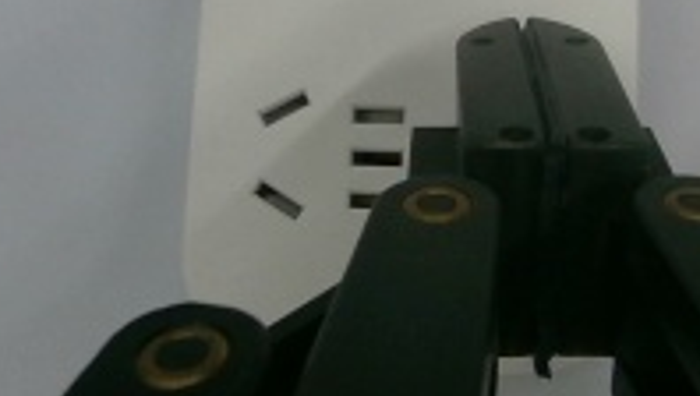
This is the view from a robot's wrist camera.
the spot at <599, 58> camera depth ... 3.7 in
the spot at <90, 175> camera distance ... 6.2 in
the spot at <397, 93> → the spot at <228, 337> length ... 2.5 in
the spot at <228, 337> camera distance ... 2.6 in
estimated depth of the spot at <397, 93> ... 4.7 in
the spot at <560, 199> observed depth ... 3.1 in
